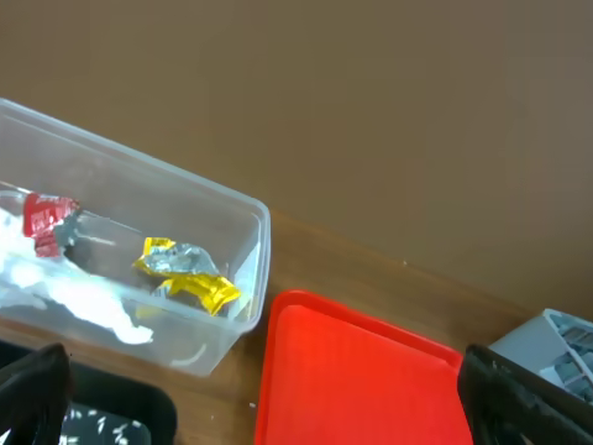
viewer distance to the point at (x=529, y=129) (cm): 58.2
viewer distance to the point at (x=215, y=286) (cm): 40.9
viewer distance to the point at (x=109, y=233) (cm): 44.5
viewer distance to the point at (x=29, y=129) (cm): 39.5
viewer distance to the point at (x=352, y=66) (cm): 52.5
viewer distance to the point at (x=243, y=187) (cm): 62.1
